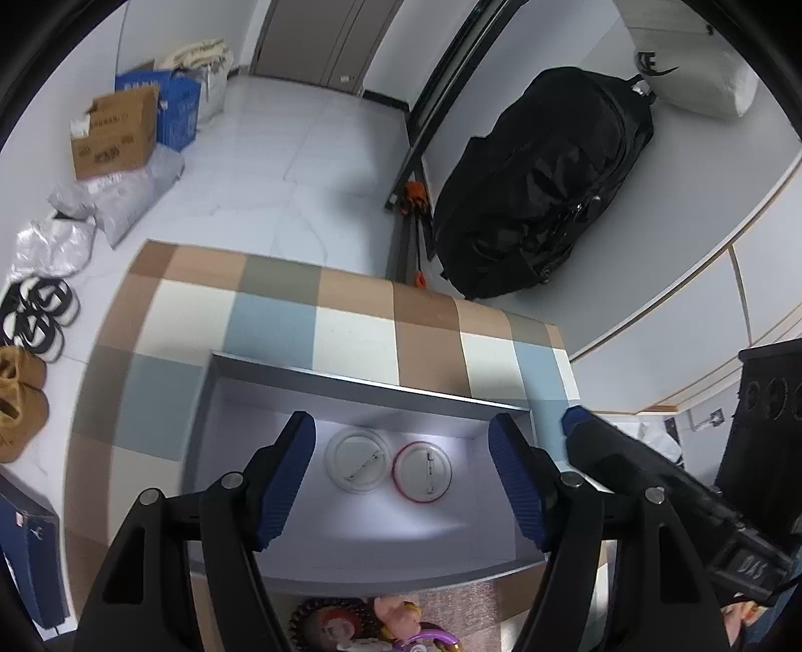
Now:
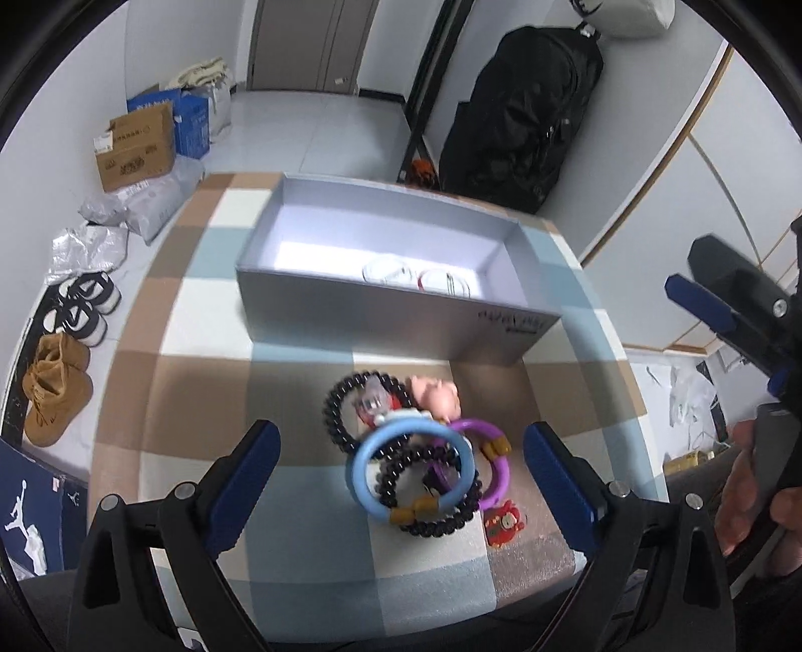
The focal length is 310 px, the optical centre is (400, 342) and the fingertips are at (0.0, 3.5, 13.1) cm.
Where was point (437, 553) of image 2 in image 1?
out of view
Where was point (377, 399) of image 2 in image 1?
[338, 629]
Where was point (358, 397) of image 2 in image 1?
[321, 623]
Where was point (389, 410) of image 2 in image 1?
[349, 640]
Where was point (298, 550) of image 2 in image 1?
out of view
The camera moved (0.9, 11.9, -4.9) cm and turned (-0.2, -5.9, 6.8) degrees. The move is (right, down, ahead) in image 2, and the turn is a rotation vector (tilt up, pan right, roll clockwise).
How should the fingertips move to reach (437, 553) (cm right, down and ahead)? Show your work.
Match in image 1: out of view, so can't triangulate
Estimated depth: about 13.0 cm
Right of the camera: about 1.9 cm
Down from the camera: about 10.8 cm
From the fingertips = (right, down, depth) - fingertips = (1.9, 10.8, 13.0) - (0.0, 3.5, 13.1) = (1.9, 7.3, -0.1) cm
Would closing now pinch that exact spot? no
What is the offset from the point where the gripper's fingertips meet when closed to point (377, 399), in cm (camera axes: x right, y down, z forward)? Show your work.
Match in image 1: (338, 629)
Lens distortion: too large to triangulate
Estimated depth: about 15.6 cm
Right of the camera = (x - centre x) * depth / focal length = (377 - 400) * 15.6 / 310 = -1.2 cm
Down from the camera = (y - centre y) * depth / focal length = (399 - 342) * 15.6 / 310 = 2.9 cm
From the fingertips = (right, down, depth) - fingertips = (-1.2, 2.9, 15.6) - (0.0, 3.5, 13.1) = (-1.2, -0.6, 2.5) cm
Would closing now pinch that exact spot? no
